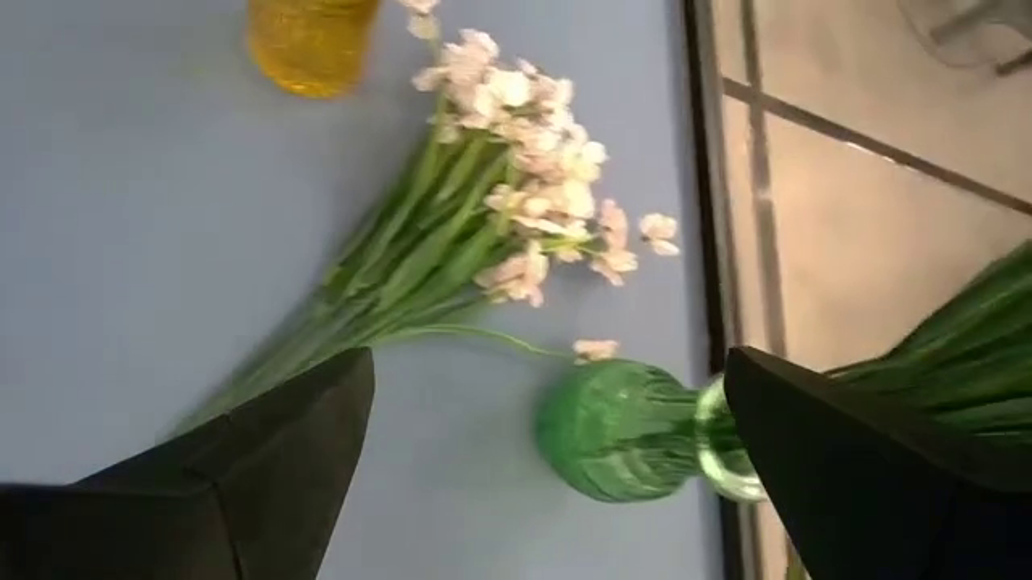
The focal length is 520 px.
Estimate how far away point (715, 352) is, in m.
0.370
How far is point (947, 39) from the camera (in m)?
2.441
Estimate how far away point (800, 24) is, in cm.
200.5
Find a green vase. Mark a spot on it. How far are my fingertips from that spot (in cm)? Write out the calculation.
Where the fingertips would meet: pixel (563, 375), depth: about 10.9 cm
Green vase: pixel (636, 434), depth: about 23.5 cm
Ahead = object depth - fingertip depth = 23.5 - 10.9 = 12.6 cm
Right of the fingertips: about 4.5 cm
Down from the fingertips: about 4.8 cm
Total distance = sqrt(ahead^2 + right^2 + down^2) = sqrt(12.6^2 + 4.5^2 + 4.8^2) = 14.2 cm
